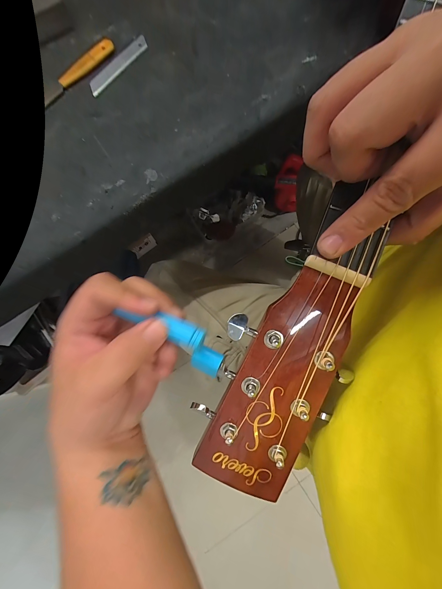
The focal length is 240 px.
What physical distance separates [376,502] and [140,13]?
56.6 centimetres

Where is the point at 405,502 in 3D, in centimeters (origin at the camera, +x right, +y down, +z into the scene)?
(9.0, 10.2, 11.7)

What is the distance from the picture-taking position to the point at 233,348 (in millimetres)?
399

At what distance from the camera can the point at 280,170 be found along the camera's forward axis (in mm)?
878

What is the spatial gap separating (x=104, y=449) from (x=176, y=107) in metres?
0.370

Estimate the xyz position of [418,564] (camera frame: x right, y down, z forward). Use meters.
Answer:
(0.085, 0.116, 0.103)

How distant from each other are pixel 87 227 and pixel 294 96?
299 millimetres

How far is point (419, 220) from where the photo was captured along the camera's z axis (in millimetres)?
154

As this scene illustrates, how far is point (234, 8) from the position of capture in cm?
33.1

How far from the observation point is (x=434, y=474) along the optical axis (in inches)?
4.55

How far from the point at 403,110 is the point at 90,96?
14.16 inches

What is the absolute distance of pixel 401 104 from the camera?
0.107 m

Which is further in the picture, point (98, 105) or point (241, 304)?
point (241, 304)

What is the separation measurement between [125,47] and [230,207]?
713 mm

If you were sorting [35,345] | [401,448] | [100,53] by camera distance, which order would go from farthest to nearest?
1. [35,345]
2. [100,53]
3. [401,448]

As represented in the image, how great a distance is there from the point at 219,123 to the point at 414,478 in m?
0.363

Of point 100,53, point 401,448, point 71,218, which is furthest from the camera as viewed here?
point 100,53

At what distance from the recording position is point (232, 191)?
3.112 feet

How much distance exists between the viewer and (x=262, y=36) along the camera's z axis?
32.0cm

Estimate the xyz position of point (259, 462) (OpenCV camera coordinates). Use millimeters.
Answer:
(30, 129, 184)

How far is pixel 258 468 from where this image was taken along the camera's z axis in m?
0.184

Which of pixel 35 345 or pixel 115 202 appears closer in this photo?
pixel 115 202

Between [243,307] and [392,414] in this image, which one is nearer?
[392,414]
